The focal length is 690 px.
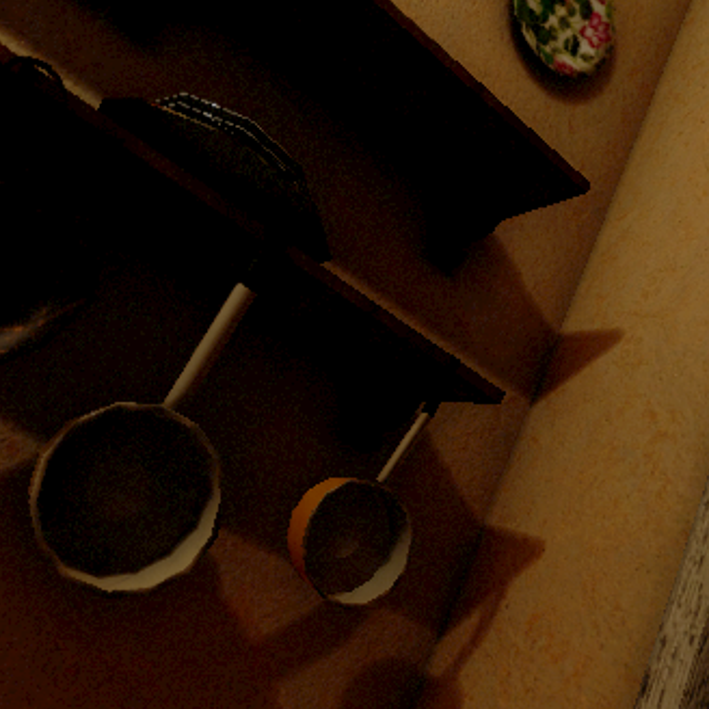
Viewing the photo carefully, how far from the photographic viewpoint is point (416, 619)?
131cm

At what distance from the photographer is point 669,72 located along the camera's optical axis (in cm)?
172

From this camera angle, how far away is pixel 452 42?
55.9 inches

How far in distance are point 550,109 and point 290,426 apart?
91 cm

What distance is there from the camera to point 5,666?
96cm

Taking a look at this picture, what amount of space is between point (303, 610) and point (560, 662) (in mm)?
423

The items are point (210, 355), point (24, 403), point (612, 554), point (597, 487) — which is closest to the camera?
point (210, 355)

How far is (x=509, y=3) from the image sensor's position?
1501mm

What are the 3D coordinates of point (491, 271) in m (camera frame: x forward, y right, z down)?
(1.44, 0.27, -0.17)

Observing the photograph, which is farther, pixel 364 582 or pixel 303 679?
pixel 303 679

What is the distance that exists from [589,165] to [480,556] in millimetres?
890

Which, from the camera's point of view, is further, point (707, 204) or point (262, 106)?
point (707, 204)

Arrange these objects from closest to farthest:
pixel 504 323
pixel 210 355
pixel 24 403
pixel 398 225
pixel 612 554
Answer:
1. pixel 210 355
2. pixel 24 403
3. pixel 612 554
4. pixel 398 225
5. pixel 504 323

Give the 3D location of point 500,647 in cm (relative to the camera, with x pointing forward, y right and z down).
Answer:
(121, 25, 51)

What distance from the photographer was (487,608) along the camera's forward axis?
128cm

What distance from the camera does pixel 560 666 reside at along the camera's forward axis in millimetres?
1100

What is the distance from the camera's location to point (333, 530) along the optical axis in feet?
3.34

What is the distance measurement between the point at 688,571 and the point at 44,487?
2.84 feet

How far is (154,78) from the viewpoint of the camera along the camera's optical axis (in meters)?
1.11

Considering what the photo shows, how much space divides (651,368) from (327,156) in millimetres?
693

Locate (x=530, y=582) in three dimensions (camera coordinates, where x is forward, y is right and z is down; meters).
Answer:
(1.23, 0.30, 0.40)

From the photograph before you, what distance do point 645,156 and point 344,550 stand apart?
3.77 ft

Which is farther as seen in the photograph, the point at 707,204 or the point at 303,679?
the point at 707,204
